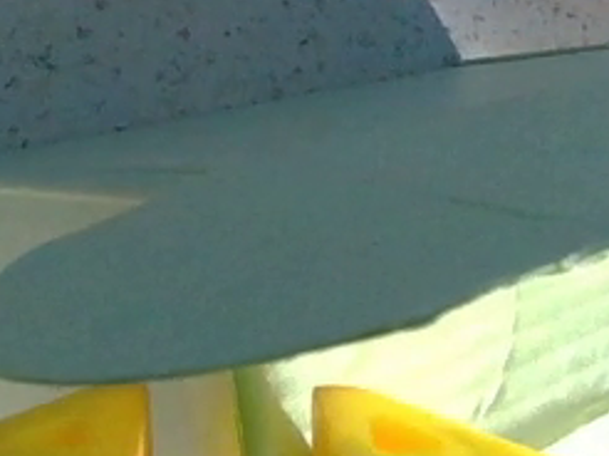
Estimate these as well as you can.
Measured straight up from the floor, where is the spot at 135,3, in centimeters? ~0.0 cm
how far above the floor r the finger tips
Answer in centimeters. ~9.4 cm
